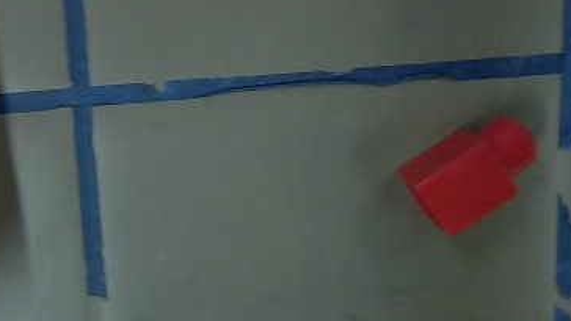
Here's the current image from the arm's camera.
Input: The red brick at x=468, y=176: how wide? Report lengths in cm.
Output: 4.0 centimeters
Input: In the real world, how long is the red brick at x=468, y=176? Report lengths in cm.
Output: 5.9 centimeters
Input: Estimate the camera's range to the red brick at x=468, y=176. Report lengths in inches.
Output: 12.9 inches
